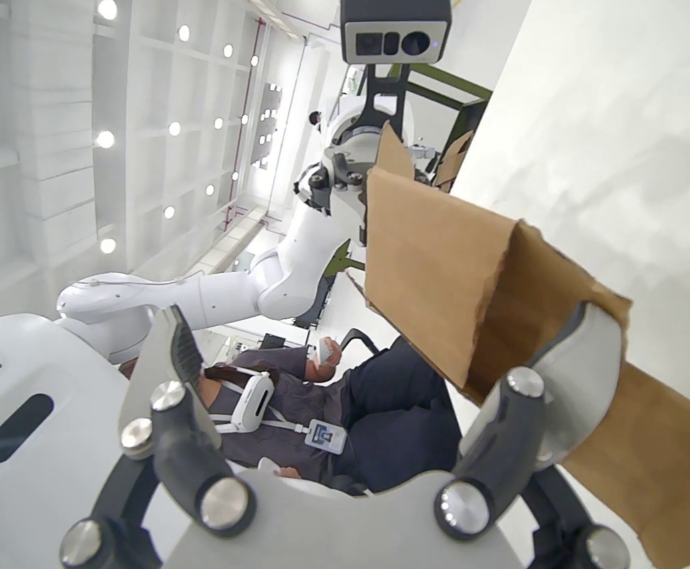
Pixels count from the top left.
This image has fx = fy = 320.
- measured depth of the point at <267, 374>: 97 cm
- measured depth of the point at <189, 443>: 7 cm
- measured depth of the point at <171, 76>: 482 cm
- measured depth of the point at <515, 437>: 7 cm
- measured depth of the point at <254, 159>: 669 cm
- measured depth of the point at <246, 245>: 655 cm
